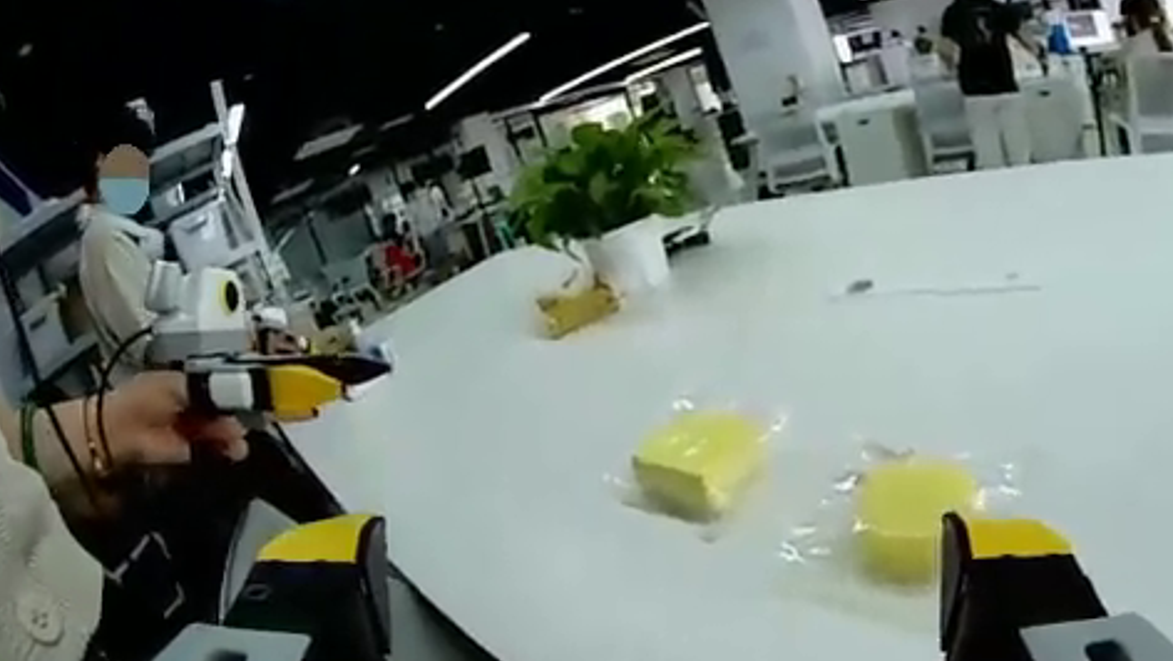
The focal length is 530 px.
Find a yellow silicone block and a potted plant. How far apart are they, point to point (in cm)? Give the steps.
Yellow silicone block: at (694, 463), depth ≈ 39.0 cm
Potted plant: at (590, 200), depth ≈ 91.6 cm
Difference in the image plane ≈ 33.3 cm
Depth difference = 91.6 - 39.0 = 52.6 cm
Distance = sqrt(difference in the image plane^2 + depth difference^2) = sqrt(33.3^2 + 52.6^2) = 62.3 cm
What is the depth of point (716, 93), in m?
5.762
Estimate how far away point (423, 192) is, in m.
5.666
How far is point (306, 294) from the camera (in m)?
5.173
